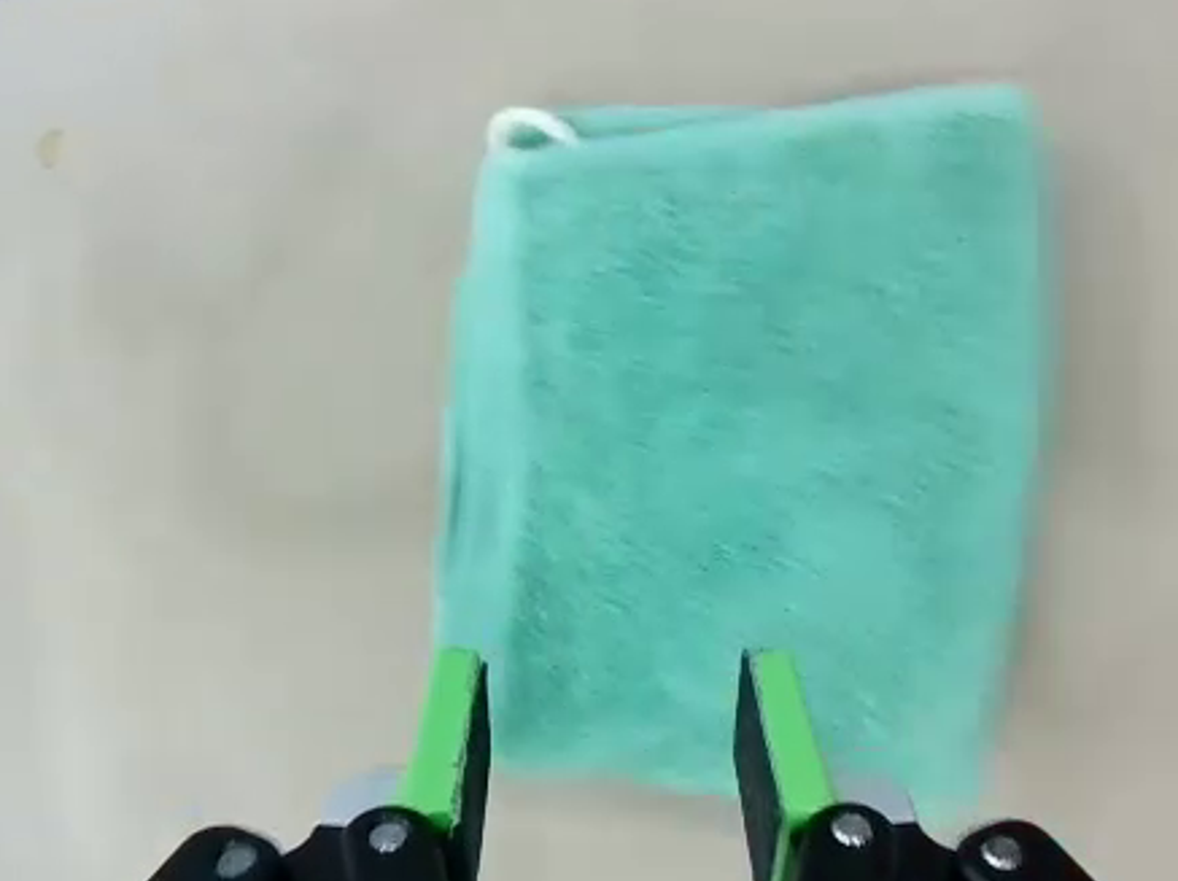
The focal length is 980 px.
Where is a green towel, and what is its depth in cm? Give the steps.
Pixel: (748, 332)
Edge pixels: (722, 793), (760, 113)
Size in the image = √((760 - 722)² + (793 - 113)²) = 681 px
Actual size ≈ 19.7 cm
Distance from the camera = focal length · actual size / size in the image = 980 · 19.7 / 681 = 28.3 cm
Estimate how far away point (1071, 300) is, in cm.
24.7
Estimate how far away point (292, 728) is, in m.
0.346
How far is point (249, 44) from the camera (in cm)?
34.3
